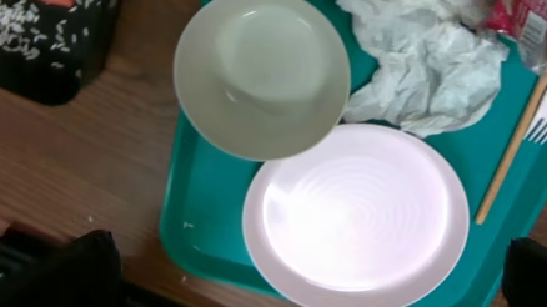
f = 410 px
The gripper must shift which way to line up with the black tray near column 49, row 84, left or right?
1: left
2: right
1

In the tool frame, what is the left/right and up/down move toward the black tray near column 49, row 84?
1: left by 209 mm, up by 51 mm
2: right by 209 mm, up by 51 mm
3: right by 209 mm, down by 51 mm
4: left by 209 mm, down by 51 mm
4

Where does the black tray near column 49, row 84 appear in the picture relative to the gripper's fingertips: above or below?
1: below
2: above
2

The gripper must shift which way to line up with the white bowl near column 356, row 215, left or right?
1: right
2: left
1

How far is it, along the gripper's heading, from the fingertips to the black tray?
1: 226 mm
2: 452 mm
1

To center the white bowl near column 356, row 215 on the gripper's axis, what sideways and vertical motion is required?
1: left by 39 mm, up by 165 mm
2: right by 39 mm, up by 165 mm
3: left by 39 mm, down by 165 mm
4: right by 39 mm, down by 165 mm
4

